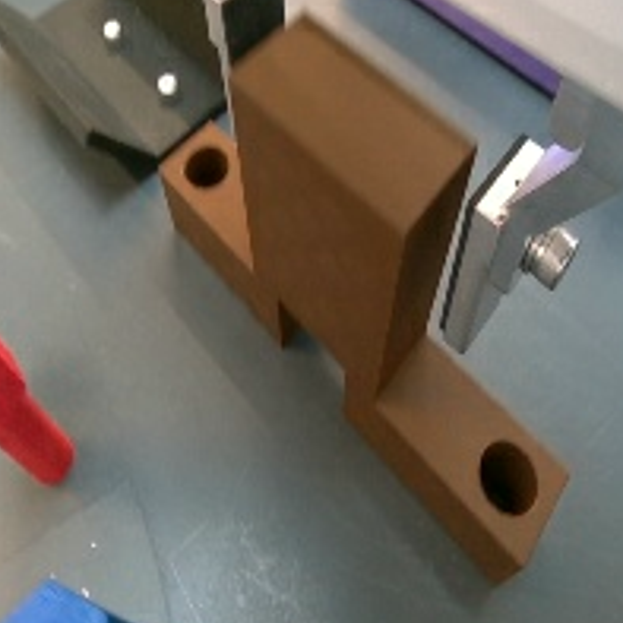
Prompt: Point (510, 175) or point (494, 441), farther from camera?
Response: point (494, 441)

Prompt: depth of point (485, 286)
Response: about 11.8 cm

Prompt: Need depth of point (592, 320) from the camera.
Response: about 21.7 cm

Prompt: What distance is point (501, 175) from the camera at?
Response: about 10.5 cm

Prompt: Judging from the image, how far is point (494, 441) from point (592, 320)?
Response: about 8.9 cm

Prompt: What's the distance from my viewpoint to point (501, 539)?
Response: about 15.1 cm

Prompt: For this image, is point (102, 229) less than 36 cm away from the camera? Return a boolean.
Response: true

